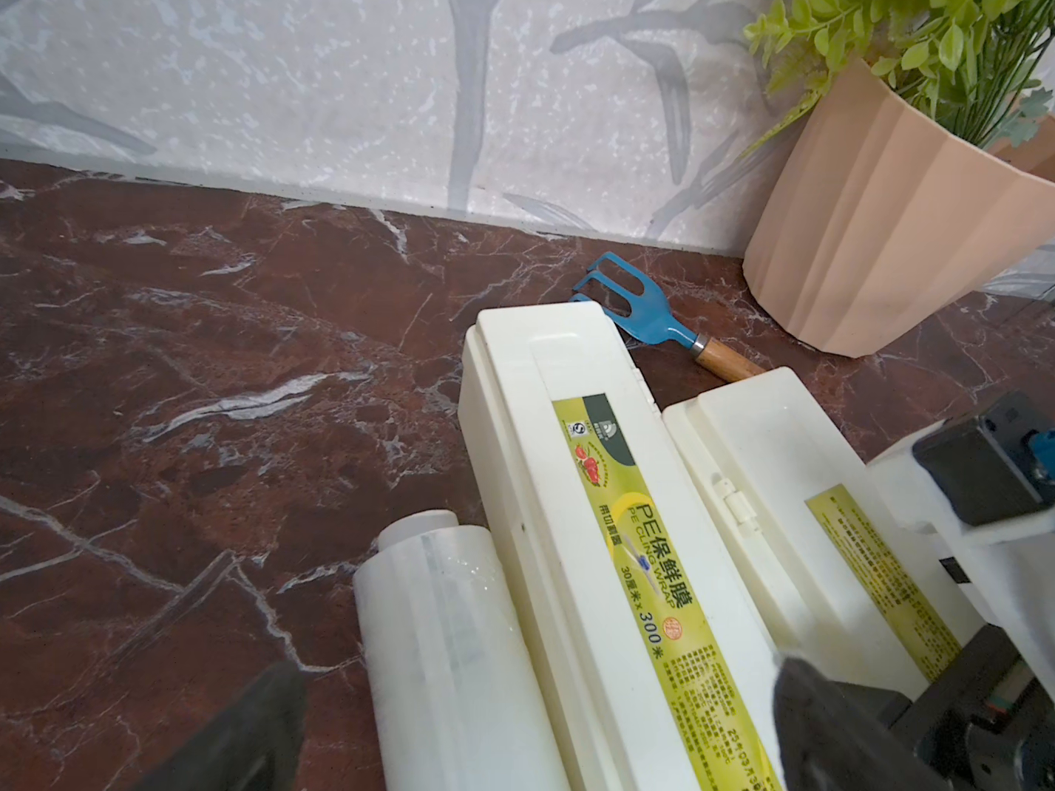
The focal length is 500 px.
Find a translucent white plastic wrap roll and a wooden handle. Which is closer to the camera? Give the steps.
Translucent white plastic wrap roll: pixel (476, 783), depth ≈ 17.4 cm
Wooden handle: pixel (718, 358), depth ≈ 39.4 cm
Depths: 17.4 < 39.4
Closer to the camera: translucent white plastic wrap roll
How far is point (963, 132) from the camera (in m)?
0.35
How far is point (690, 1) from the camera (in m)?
0.37
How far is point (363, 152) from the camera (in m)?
0.42
